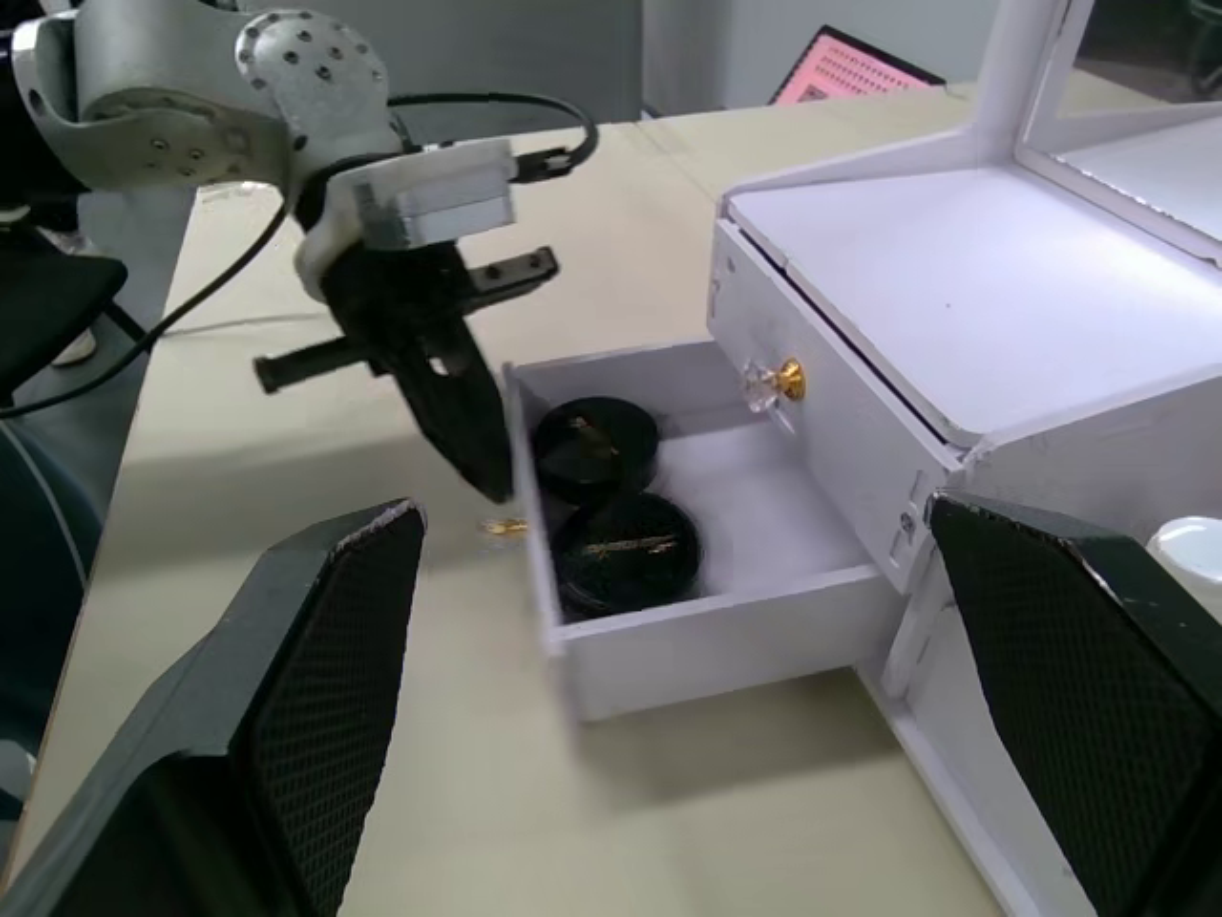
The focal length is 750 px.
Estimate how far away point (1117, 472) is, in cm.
19.7
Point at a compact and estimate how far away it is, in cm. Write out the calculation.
Position in the image: (596, 444)
Edges: (533, 451), (655, 451)
Size in pixels = 655 - 533 = 122 px
Real size ≈ 4.9 cm
Distance = focal length × real size / size in pixels = 750 × 4.9 / 122 = 30.1 cm
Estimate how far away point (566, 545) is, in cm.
27.4
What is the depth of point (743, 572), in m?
0.292
